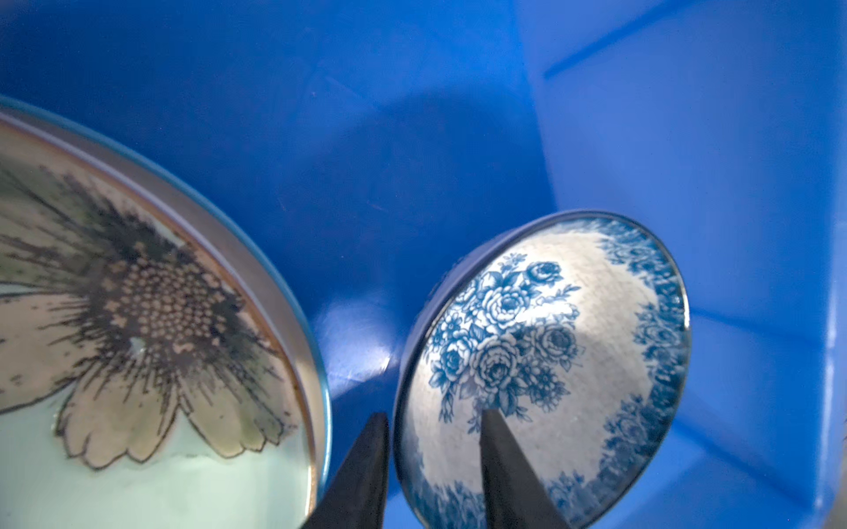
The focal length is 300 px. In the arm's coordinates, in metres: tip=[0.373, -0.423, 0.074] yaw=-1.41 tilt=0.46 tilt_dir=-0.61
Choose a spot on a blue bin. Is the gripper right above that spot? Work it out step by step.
Blue bin: pixel (380, 131)
Where the gripper would land: (391, 360)
Offset right in the picture ≈ -0.004 m
Offset up in the picture ≈ 0.096 m
Picture right, in the arm's axes = (cos(yaw), sin(yaw)) = (cos(-1.41), sin(-1.41)) = (0.160, -0.987)
Picture up, in the arm's axes = (-sin(yaw), cos(yaw)) = (0.987, 0.160)
Move = offset right × picture right + offset up × picture up = -0.004 × (0.160, -0.987) + 0.096 × (0.987, 0.160) = (0.094, 0.019) m
Goal = tip + move = (0.373, -0.423) + (0.094, 0.019) = (0.467, -0.404) m
Distance to move = √(0.094² + 0.019²) = 0.096 m
Lined up (within 0.02 m)? 0.096 ≥ 0.02, so no
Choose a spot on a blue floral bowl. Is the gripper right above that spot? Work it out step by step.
Blue floral bowl: pixel (551, 335)
Where the gripper would land: (391, 360)
Offset right in the picture ≈ 0.076 m
Offset up in the picture ≈ 0.009 m
Picture right, in the arm's axes = (cos(yaw), sin(yaw)) = (cos(-1.41), sin(-1.41)) = (0.160, -0.987)
Picture up, in the arm's axes = (-sin(yaw), cos(yaw)) = (0.987, 0.160)
Move = offset right × picture right + offset up × picture up = 0.076 × (0.160, -0.987) + 0.009 × (0.987, 0.160) = (0.021, -0.074) m
Goal = tip + move = (0.373, -0.423) + (0.021, -0.074) = (0.394, -0.497) m
Distance to move = √(0.021² + (-0.074)²) = 0.077 m
Lined up (within 0.02 m)? 0.077 ≥ 0.02, so no
